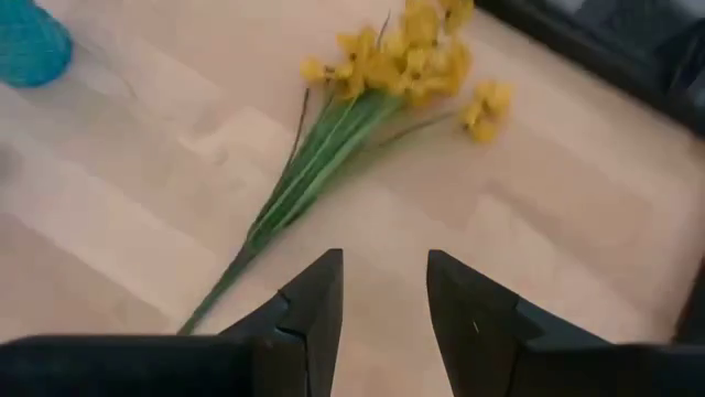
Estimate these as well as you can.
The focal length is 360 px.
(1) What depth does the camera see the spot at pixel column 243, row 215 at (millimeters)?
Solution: 227 mm
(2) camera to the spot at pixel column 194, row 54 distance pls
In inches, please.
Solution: 10 in
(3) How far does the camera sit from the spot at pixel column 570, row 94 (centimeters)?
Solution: 26 cm
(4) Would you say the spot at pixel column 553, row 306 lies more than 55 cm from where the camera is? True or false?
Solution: false
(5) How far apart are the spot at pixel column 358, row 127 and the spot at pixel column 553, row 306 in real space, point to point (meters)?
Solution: 0.17 m
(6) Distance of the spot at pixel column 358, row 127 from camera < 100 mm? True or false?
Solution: false
